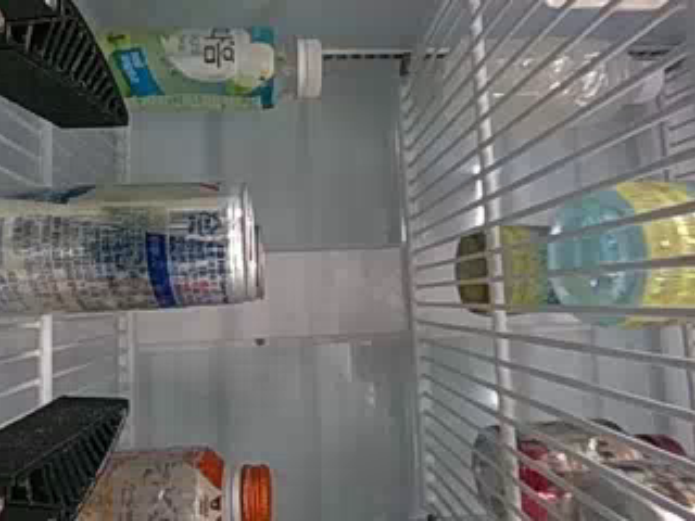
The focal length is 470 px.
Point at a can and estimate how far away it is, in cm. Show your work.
Position in the image: (137, 246)
Edges: (83, 187), (88, 310)
Apparent span = sqrt((88 - 83)^2 + (310 - 187)^2) = 123 px
Real span: about 5.0 cm
Depth = focal length * real span / apparent span = 470 * 5.0 / 123 = 19.1 cm
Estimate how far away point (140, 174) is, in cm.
47.5
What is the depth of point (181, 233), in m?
0.182
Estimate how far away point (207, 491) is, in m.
0.294
